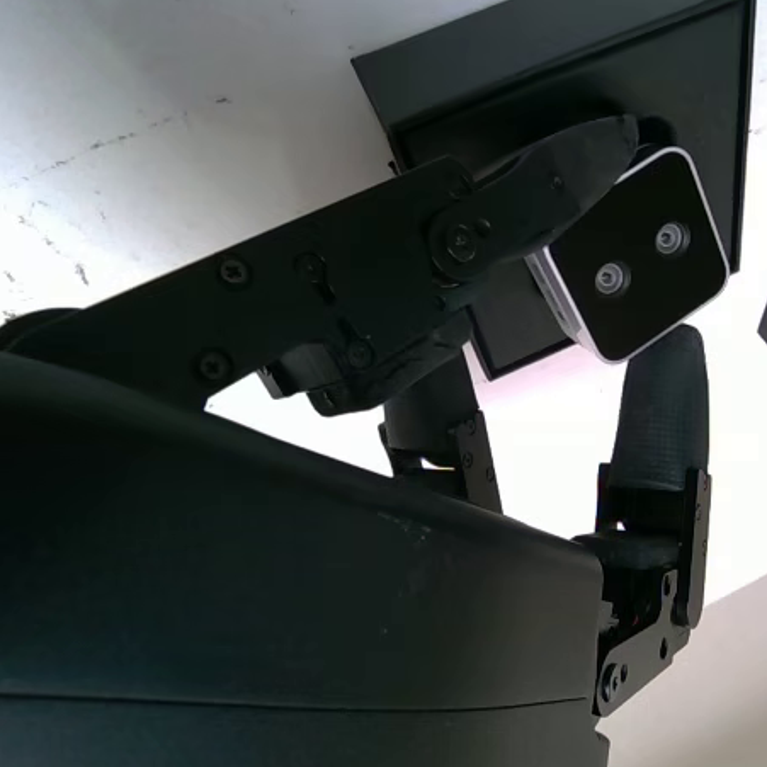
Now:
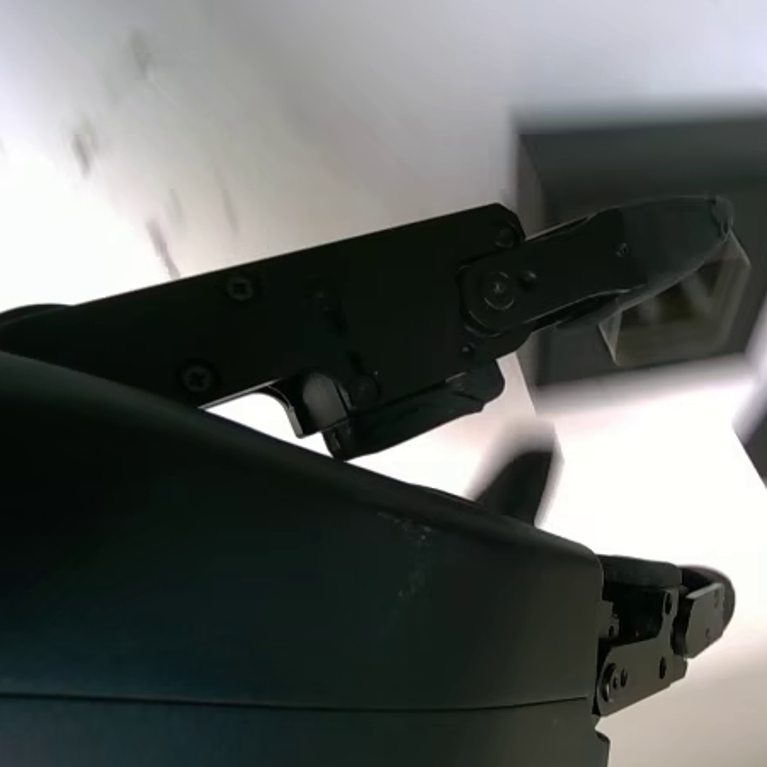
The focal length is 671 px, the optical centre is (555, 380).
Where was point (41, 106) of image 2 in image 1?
out of view
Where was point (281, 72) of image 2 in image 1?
[84, 88]
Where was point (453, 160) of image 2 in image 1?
[331, 122]
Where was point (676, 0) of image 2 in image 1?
out of view
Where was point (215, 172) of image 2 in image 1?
[75, 226]
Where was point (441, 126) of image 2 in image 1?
[300, 88]
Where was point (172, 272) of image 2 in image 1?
hidden
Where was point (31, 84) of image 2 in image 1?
out of view
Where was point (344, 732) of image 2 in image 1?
on the gripper
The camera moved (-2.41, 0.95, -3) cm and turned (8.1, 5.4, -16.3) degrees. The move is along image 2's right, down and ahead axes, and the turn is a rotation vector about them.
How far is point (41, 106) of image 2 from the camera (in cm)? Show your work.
In image 1: out of view, so can't triangulate
Depth ≈ 16.6 cm
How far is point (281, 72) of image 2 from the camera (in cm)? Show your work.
In image 1: (84, 88)
Lens distortion: small
Corrected for the turn = (84, 88) rotated by (-8.1, -5.4, 16.3) degrees = (110, 52)
Disparity in x = 110 - 281 = -171 px
Pixels from centre = 110 - 555 = -445 px
Depth = (focal length * move right - pixels from centre * move ahead) / disparity = (671 * (-2.41) - (-445) * (-3)) / (-171) = (-1617.11 - 1335) / (-171) = -2952.11 / (-171) = 17.3 cm
